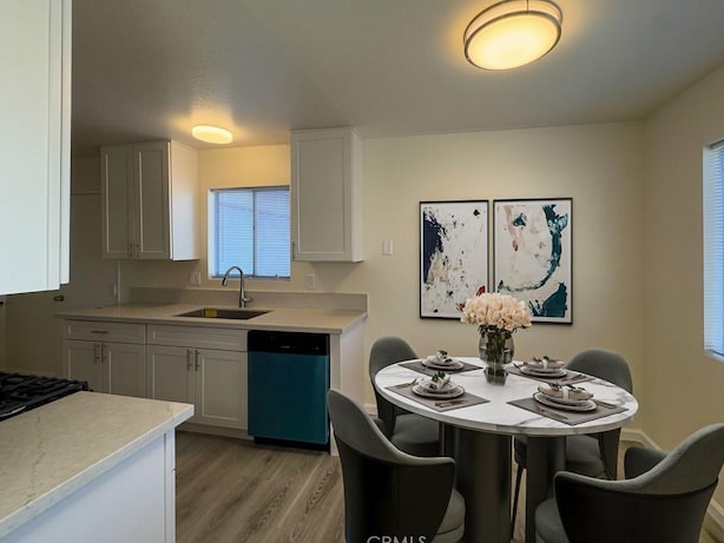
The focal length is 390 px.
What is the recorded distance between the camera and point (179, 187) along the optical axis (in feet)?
11.4

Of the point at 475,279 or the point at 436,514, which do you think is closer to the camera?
the point at 436,514

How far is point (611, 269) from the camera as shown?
2921mm

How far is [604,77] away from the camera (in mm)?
2149

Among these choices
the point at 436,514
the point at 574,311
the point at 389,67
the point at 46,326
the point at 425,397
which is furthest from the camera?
the point at 46,326

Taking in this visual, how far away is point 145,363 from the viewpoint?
9.85 ft

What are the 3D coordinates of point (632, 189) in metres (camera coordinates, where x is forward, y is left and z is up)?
(2.87, -2.00, 0.61)

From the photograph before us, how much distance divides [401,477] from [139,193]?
3297 millimetres

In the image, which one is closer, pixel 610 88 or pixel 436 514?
pixel 436 514

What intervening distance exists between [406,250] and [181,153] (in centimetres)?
219

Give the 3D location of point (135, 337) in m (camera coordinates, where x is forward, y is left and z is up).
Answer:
(3.02, 1.76, -0.51)

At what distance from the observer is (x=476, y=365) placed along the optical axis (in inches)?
83.9

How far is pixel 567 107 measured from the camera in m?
2.61

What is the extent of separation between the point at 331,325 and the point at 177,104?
178 cm

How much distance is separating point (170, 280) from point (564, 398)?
3.55 m

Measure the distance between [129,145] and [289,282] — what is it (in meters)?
1.87

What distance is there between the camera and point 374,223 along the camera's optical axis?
3.35 meters

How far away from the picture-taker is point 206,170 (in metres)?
3.71

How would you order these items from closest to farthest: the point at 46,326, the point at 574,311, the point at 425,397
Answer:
the point at 425,397, the point at 574,311, the point at 46,326

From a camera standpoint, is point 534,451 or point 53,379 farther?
point 534,451

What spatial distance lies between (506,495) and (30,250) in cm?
178

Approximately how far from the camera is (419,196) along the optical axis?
10.7 ft

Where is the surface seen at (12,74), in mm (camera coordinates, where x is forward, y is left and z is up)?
(704, 635, 358)
